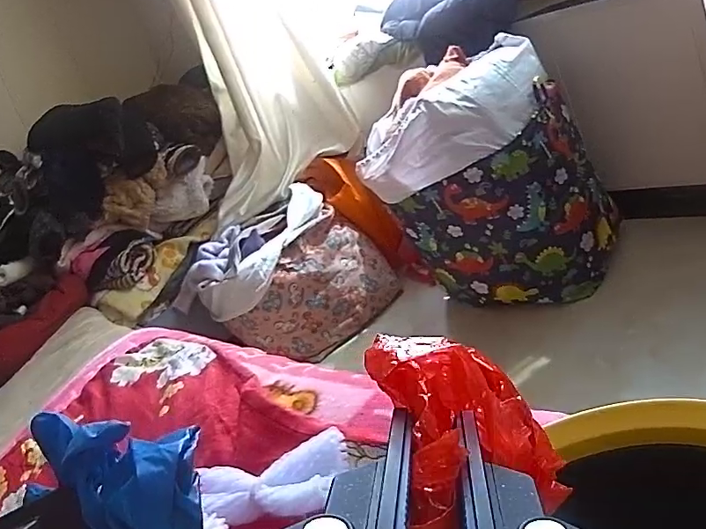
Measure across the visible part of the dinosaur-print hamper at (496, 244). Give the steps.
True span ≈ 49.0 cm
Endpoints: (445, 288), (591, 165)
Span in the image = sqrt((591 - 445)^2 + (288 - 165)^2) = 191 px
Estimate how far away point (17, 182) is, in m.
1.48
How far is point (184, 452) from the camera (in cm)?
14.9
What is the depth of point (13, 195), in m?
1.48
